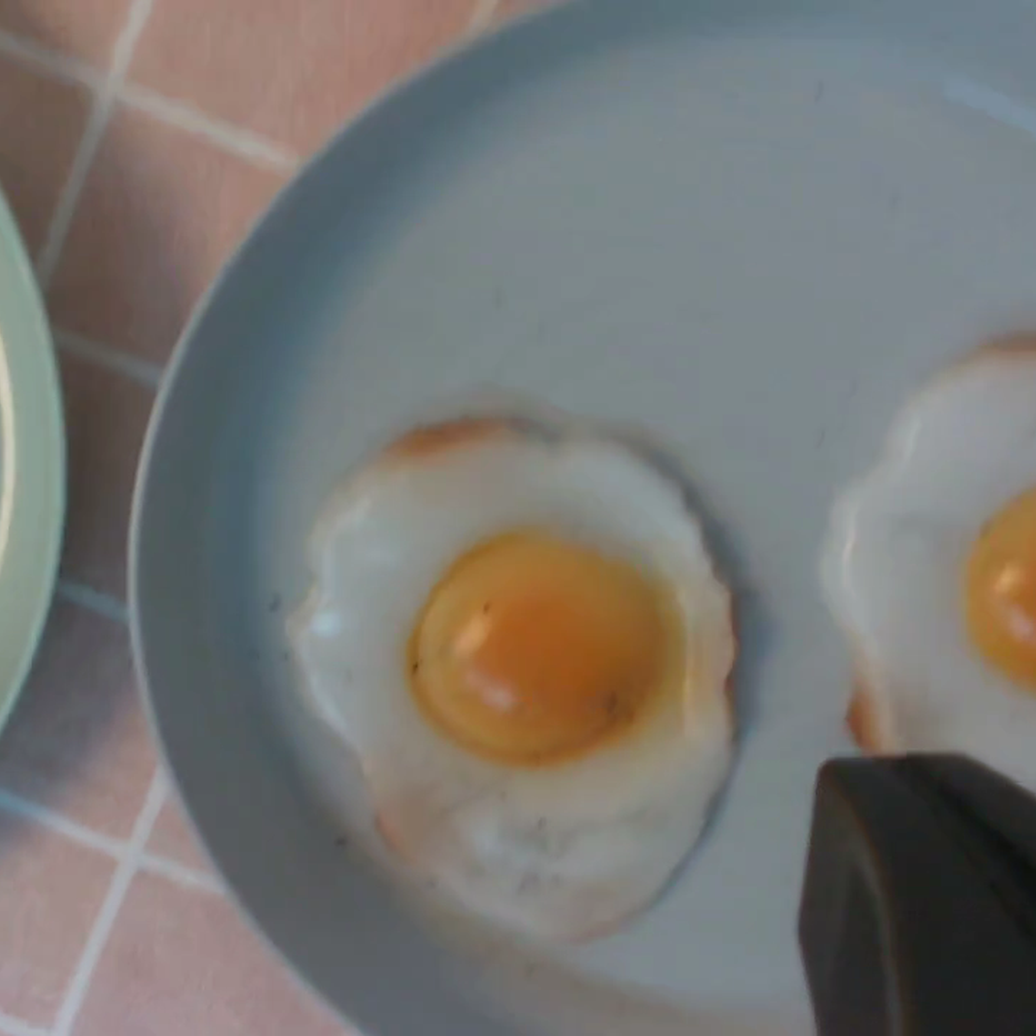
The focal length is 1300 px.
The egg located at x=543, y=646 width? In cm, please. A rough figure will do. My estimate is 7 centimetres.
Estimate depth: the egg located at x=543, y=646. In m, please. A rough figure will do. Estimated at 0.21 metres.
